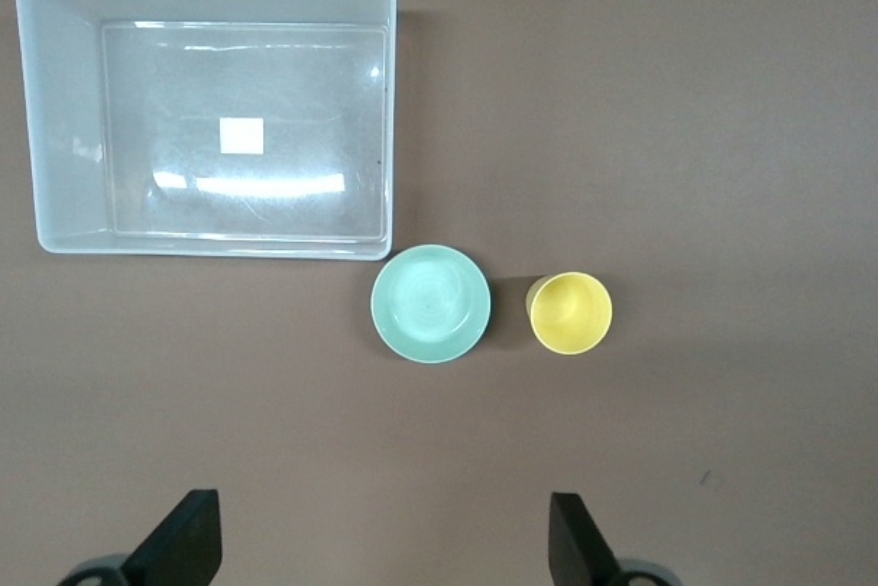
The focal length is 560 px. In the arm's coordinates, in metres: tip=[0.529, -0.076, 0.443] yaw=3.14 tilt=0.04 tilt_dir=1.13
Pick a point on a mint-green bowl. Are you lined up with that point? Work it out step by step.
Mint-green bowl: pixel (430, 300)
Where the gripper would land: (418, 319)
Gap right in the picture ≈ 0.014 m
Gap up in the picture ≈ 0.021 m
Picture right, in the arm's axes = (cos(yaw), sin(yaw)) = (cos(3.14), sin(3.14)) = (-1.000, 0.002)
Picture up, in the arm's axes = (-sin(yaw), cos(yaw)) = (-0.002, -1.000)
Move = gap right × picture right + gap up × picture up = 0.014 × (-1.000, 0.002) + 0.021 × (-0.002, -1.000) = (-0.014, -0.021) m
New position = tip + move = (0.529, -0.076) + (-0.014, -0.021) = (0.515, -0.097) m
Length of the move = √((-0.014)² + (-0.021)²) = 0.025 m
Lined up (within 0.02 m)? 0.025 ≥ 0.02, so no
